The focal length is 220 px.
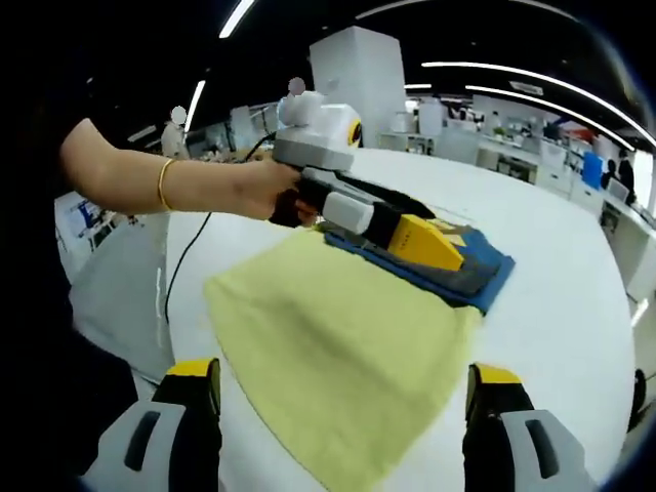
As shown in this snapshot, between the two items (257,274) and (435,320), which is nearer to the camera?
(435,320)

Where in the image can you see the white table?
[574,308]

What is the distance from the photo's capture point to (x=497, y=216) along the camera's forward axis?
0.398 metres

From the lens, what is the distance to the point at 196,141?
3.964 metres

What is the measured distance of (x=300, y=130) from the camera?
15.5cm

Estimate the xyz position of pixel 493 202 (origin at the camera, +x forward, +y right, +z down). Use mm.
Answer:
(464, 416, -164)

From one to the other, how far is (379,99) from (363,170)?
253.7cm

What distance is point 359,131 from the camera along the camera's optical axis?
18.3 cm

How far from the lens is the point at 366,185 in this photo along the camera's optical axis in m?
0.212

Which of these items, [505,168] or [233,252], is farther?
[505,168]

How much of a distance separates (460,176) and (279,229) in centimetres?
64.7

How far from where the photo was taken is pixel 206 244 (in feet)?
1.450

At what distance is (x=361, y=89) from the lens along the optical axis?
2.181m

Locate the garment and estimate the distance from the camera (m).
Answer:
(343, 353), 0.204 m

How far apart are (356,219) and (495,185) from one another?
73.9cm

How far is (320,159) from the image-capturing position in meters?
0.160

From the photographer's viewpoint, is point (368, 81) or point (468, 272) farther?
point (368, 81)

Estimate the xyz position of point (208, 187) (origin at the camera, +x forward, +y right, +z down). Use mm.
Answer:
(171, -125, -73)

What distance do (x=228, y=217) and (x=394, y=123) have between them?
8.268 ft
